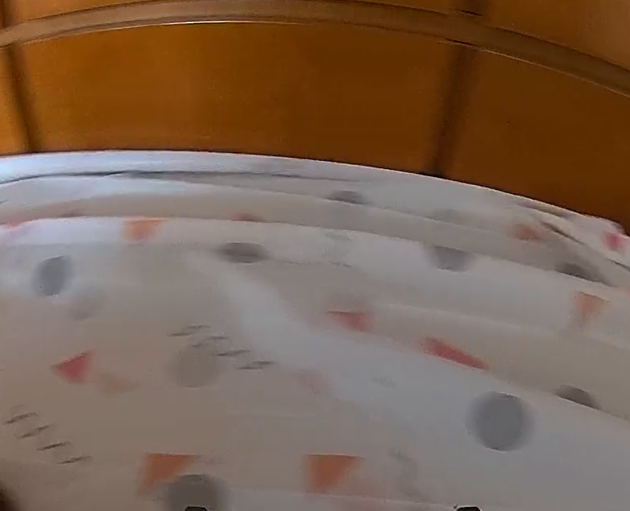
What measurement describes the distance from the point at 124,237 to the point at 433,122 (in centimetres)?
25.2

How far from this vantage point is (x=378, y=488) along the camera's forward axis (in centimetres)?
22.2

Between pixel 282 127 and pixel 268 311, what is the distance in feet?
0.609

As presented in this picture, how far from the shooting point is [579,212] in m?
0.412

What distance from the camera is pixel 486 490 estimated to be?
22.0 cm

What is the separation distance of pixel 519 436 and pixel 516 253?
184 mm

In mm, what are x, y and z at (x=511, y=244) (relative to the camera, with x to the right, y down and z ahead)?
(157, -15, 380)

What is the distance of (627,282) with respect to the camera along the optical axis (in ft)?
1.060

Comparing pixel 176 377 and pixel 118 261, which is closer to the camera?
pixel 176 377

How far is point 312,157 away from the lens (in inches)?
16.70

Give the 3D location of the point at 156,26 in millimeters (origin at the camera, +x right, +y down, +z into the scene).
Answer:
(-126, -194, 363)

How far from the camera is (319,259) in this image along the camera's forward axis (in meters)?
0.321

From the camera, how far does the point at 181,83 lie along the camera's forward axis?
1.289ft

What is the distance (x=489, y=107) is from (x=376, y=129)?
3.69 inches

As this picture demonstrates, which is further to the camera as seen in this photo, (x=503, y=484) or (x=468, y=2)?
(x=468, y=2)

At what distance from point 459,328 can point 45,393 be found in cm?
26.0

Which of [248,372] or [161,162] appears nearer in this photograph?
[248,372]

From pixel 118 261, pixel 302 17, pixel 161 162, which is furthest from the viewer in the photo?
pixel 161 162

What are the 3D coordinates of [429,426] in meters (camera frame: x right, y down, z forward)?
(0.061, 0.088, 0.243)

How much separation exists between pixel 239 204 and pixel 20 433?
23.0 centimetres

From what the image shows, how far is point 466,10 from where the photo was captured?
1.087 feet

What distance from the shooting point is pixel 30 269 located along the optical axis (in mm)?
325

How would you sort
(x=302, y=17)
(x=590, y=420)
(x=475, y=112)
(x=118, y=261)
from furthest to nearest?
(x=475, y=112)
(x=302, y=17)
(x=118, y=261)
(x=590, y=420)
